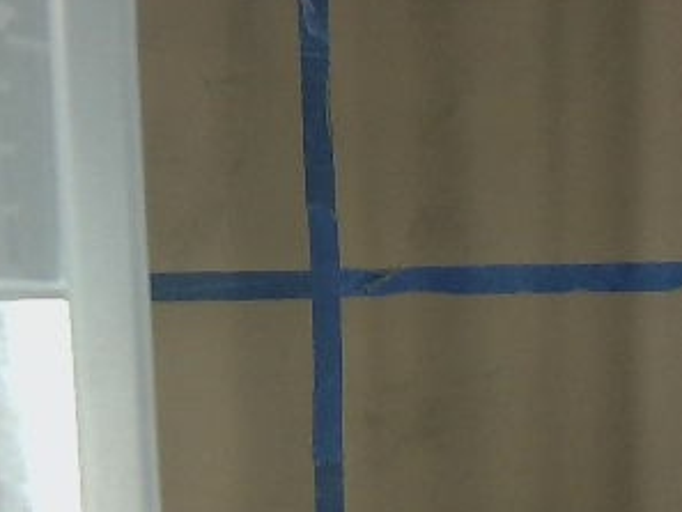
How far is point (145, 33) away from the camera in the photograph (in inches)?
14.22

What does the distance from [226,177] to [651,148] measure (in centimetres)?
14.3

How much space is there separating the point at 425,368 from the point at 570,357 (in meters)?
0.050

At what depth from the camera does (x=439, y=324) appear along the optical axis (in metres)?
0.363

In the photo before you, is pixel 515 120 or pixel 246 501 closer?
pixel 515 120

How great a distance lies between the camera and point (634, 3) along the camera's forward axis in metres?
0.345

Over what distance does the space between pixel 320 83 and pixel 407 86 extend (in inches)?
1.15

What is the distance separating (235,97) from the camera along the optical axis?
361 mm

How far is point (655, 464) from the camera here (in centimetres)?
36.2

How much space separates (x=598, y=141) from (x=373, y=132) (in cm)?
7.5

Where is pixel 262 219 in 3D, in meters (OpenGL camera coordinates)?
(-0.026, 0.012, -0.365)

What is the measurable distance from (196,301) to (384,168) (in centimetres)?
7.9

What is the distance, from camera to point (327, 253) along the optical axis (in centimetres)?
36.5

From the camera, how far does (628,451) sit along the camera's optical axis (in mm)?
362

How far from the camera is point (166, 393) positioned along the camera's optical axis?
0.375m

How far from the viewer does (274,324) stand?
14.52 inches

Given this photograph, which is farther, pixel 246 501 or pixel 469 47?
pixel 246 501

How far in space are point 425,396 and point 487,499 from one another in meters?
0.043

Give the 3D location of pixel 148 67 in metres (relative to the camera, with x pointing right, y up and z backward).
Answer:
(-0.064, 0.063, -0.363)

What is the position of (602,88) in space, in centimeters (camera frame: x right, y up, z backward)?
(8.7, 5.6, -35.0)
